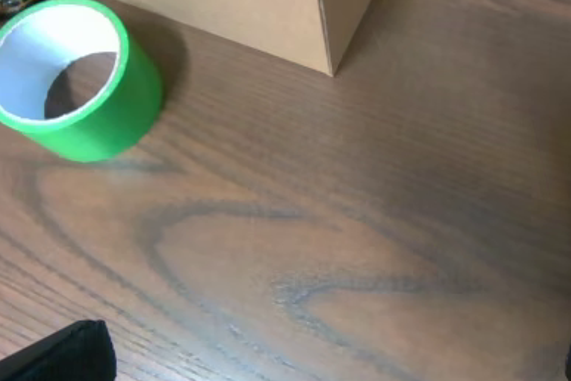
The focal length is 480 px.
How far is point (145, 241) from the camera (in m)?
0.287
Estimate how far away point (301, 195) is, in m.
0.290
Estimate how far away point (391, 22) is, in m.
0.324
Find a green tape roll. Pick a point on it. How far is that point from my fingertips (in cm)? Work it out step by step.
Where the fingertips would meet: pixel (336, 355), depth ≈ 9.5 cm
Green tape roll: pixel (68, 28), depth ≈ 30.3 cm
Forward = object depth - fingertip depth = 30.3 - 9.5 = 20.8 cm
Right of the fingertips ≈ -17.2 cm
Down from the fingertips ≈ -13.1 cm
Straight-line distance = √(forward² + right² + down²) = √(20.8² + (-17.2)² + (-13.1)²) = 30.0 cm
